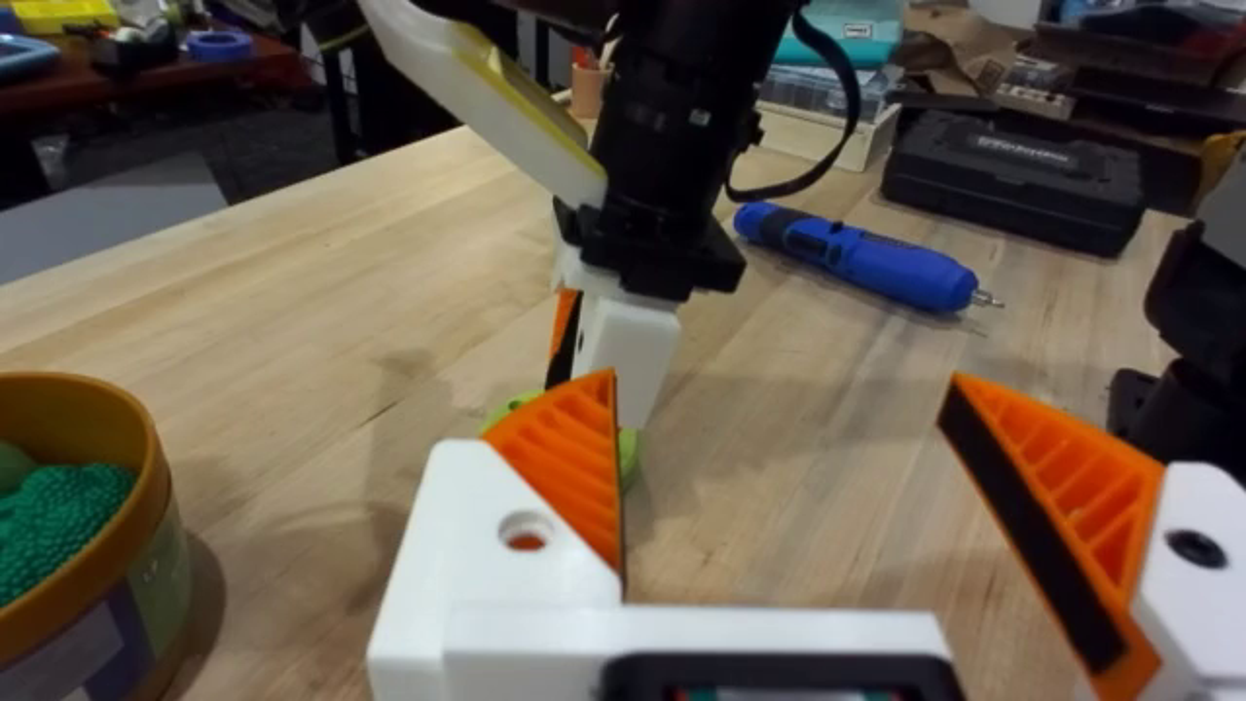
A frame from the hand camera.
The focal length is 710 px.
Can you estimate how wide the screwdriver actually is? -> Approximately 0.042 m
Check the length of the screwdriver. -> Approximately 0.232 m
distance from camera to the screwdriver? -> Approximately 0.561 m
